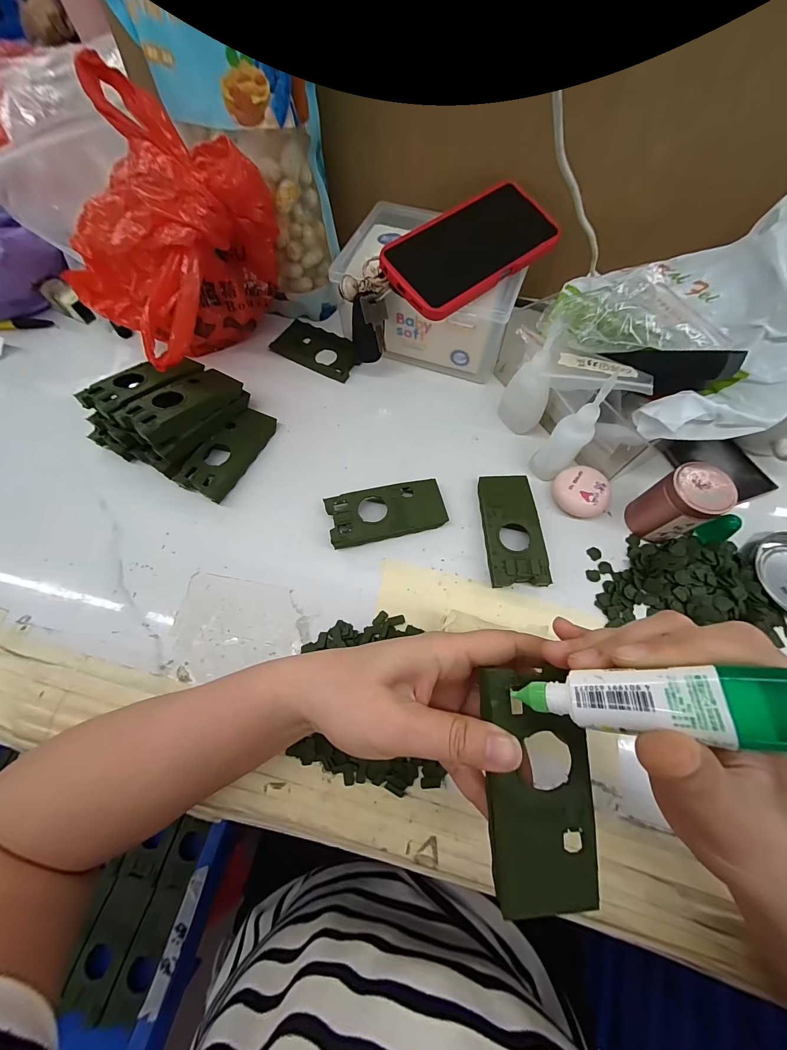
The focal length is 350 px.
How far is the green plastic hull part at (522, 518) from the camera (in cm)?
30.9
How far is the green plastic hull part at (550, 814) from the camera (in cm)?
16.4
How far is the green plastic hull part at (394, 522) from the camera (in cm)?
31.7
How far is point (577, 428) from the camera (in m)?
0.277
